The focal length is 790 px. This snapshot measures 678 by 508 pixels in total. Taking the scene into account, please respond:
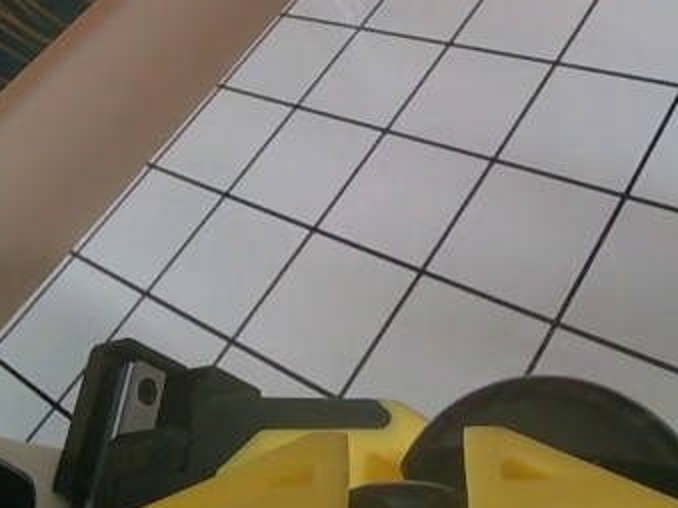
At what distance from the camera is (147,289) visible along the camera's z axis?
62.3 centimetres

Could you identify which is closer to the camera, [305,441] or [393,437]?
[305,441]

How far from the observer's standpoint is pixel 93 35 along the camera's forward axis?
0.707 metres

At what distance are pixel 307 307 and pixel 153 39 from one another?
1.146 ft

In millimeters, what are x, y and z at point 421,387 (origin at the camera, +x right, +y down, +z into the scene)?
(50, 79, 482)

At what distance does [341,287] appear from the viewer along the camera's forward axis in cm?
54.8

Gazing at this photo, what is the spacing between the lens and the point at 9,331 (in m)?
0.660

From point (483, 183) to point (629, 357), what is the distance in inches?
6.55

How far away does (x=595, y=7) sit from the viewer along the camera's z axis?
0.604 meters

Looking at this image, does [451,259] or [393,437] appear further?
[451,259]

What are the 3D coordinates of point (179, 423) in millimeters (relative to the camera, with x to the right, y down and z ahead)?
(-35, 37, 182)

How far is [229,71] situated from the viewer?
75.1 centimetres

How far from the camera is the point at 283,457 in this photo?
0.280 ft

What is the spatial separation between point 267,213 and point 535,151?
0.210 metres

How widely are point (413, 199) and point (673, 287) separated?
192 millimetres

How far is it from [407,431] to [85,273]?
0.557 meters

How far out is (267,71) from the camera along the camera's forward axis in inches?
28.59

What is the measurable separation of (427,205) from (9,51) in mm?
375

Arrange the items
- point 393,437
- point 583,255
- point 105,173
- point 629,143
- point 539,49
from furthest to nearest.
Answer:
point 105,173 → point 539,49 → point 629,143 → point 583,255 → point 393,437

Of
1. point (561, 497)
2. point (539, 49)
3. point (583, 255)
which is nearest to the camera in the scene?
point (561, 497)

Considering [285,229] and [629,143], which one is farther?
[285,229]

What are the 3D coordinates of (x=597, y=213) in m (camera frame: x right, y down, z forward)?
(0.166, -0.026, 0.498)

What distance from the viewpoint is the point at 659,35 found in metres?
0.561
